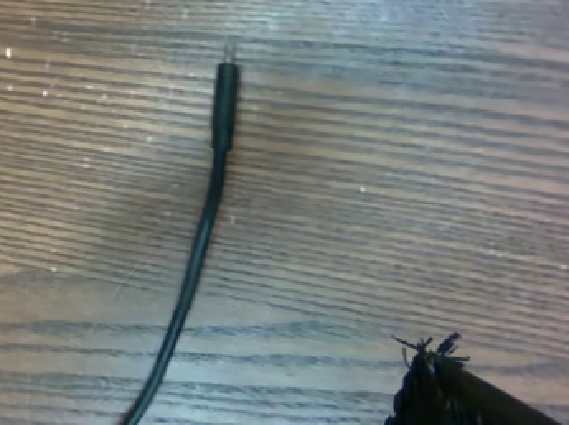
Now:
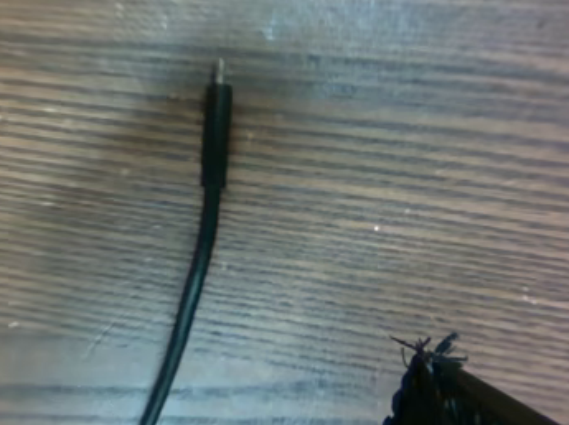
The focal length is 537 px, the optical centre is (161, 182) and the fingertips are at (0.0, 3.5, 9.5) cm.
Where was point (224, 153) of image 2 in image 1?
[231, 123]
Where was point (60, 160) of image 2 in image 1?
[96, 129]
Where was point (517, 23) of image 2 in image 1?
[481, 14]
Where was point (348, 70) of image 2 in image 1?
[337, 53]
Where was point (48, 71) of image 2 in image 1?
[88, 55]
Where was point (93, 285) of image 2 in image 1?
[120, 236]
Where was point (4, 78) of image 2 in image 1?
[52, 60]
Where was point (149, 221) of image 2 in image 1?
[168, 181]
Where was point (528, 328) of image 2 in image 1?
[495, 279]
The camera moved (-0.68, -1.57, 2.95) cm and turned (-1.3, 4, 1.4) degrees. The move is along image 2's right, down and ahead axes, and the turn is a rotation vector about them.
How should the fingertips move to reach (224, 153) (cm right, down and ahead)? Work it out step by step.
In image 1: (231, 123)
Lens distortion: small
With the camera's turn undone = (231, 123) rotated by (1.3, -4, -1.4) degrees = (192, 110)
Parallax in y = 110 - 153 = -43 px
Pixels from centre = 110 - 182 = -72 px
Depth = (focal length * move down - pixels from centre * move ahead) / parallax = (537 * (-1.57) - (-72) * 2.95) / (-43) = (-843.09 - (-212.4)) / (-43) = -630.69 / (-43) = 14.7 cm
Right of the camera = (x - centre x) * depth / focal length = (224 - 161) * 14.7 / 537 = 1.7 cm
Down from the camera = (y - centre y) * depth / focal length = (153 - 182) * 14.7 / 537 = -0.8 cm
From the fingertips = (right, down, depth) - fingertips = (1.7, -0.8, 14.7) - (0.0, 3.5, 9.5) = (1.7, -4.3, 5.2) cm
Between the fingers? no
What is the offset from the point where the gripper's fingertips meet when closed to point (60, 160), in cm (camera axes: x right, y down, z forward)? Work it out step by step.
In image 1: (96, 129)
Lens distortion: small
With the camera's turn undone = (96, 129) rotated by (1.3, -4, -1.4) degrees = (56, 118)
Parallax in y = 118 - 160 = -42 px
Pixels from centre = 118 - 182 = -64 px
Depth = (focal length * move down - pixels from centre * move ahead) / parallax = (537 * (-1.57) - (-64) * 2.95) / (-42) = (-843.09 - (-188.8)) / (-42) = -654.29 / (-42) = 15.6 cm
Right of the camera = (x - centre x) * depth / focal length = (60 - 161) * 15.6 / 537 = -2.9 cm
Down from the camera = (y - centre y) * depth / focal length = (160 - 182) * 15.6 / 537 = -0.6 cm
From the fingertips = (right, down, depth) - fingertips = (-2.9, -0.6, 15.6) - (0.0, 3.5, 9.5) = (-2.9, -4.1, 6.1) cm
Between the fingers? no
